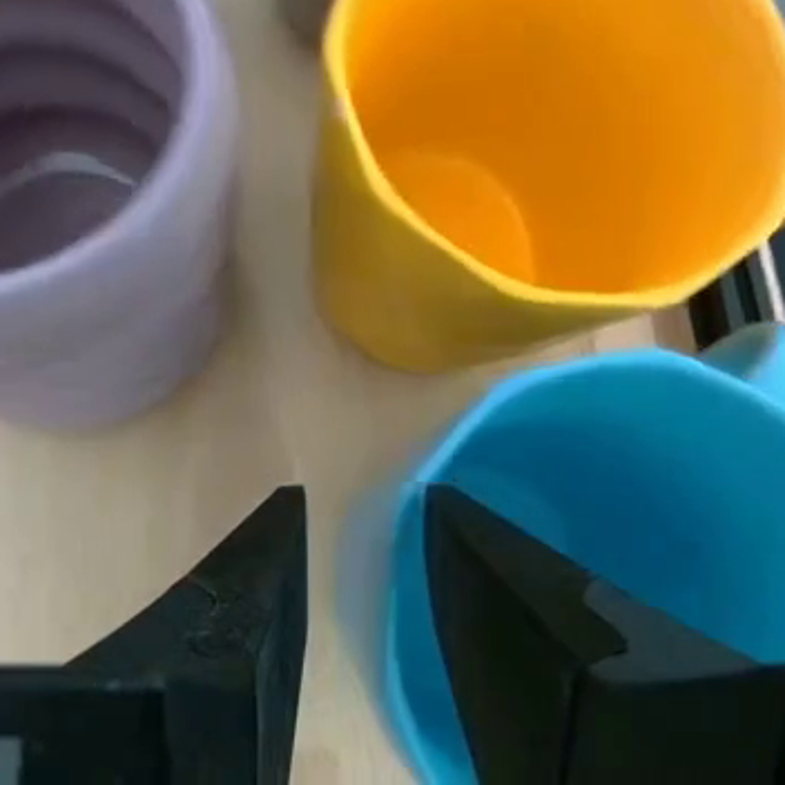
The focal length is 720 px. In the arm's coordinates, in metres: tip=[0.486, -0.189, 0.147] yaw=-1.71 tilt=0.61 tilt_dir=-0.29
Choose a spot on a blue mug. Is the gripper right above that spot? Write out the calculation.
Blue mug: pixel (650, 453)
Where the gripper would land: (290, 544)
Offset right in the image ≈ 0.070 m
Offset up in the image ≈ 0.016 m
Image right, in the arm's axes = (cos(yaw), sin(yaw)) = (cos(-1.71), sin(-1.71)) = (-0.139, -0.990)
Image up, in the arm's axes = (-sin(yaw), cos(yaw)) = (0.990, -0.139)
Move = offset right · image right + offset up · image up = 0.070 · (-0.139, -0.990) + 0.016 · (0.990, -0.139) = (0.006, -0.072) m
New position = tip + move = (0.486, -0.189) + (0.006, -0.072) = (0.492, -0.261) m
Distance to move = √(0.006² + (-0.072)²) = 0.072 m
Lined up (within 0.02 m)? 0.072 ≥ 0.02, so no
